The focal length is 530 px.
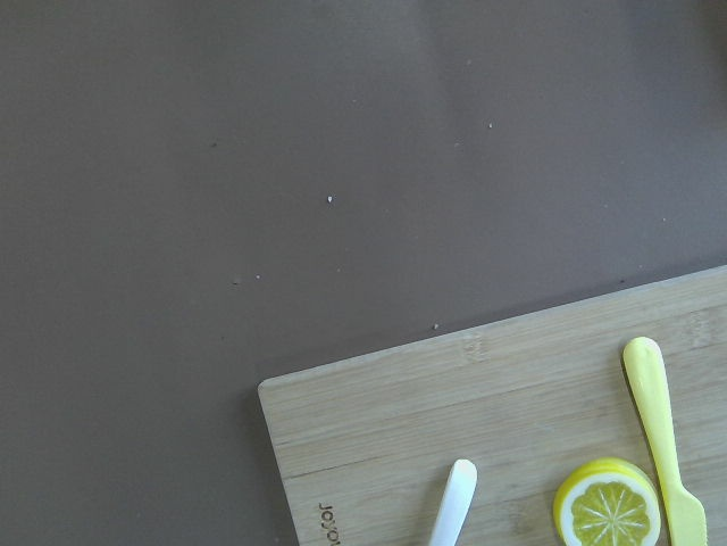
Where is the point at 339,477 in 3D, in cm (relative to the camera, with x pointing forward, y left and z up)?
(34.0, 1.7, -13.3)

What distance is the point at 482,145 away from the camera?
0.339 metres

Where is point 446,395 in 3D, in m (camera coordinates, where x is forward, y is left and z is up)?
(0.331, -0.052, -0.078)

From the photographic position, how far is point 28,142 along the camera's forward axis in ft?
1.215

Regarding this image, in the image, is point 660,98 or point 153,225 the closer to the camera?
point 660,98

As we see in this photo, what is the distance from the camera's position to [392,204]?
0.346m

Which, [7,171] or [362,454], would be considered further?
[7,171]

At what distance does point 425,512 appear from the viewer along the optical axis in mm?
335

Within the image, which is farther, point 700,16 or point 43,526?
point 43,526

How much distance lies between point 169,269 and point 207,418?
106mm

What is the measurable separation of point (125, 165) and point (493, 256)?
0.848 ft

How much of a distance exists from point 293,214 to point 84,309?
165mm

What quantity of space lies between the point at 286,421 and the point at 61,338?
0.574 ft

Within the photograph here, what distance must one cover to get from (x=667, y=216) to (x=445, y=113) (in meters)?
0.154

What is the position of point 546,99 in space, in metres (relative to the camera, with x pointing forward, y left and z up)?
(0.334, -0.116, 0.109)

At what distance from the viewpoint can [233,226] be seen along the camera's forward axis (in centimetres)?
35.8

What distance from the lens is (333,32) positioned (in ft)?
1.134

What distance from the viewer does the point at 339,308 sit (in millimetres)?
353

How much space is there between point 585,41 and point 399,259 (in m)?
0.180

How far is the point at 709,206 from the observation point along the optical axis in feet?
1.071

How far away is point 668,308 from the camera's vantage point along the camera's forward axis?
316mm
